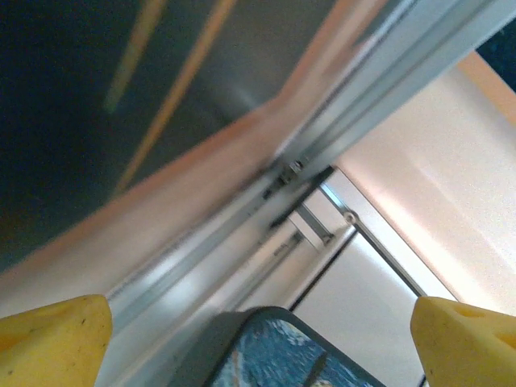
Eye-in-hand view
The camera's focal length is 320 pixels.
In the gripper frame, how far must I translate up or down so I'm aligned with the box located at 282,355 (inches)? Just the number. Use signs: + is up.
-1.2
is it lined up with the blurred metal frame rail located at 322,137 within 1.2 in or not
Answer yes or no.
no
If we only count the gripper's forward direction, how far is the box located at 282,355 from the fingertips (inches)? Just the number.
0.3
How far must I push the gripper forward so the fingertips line up with the blurred metal frame rail located at 322,137 (inches)? Just the number.
5.7
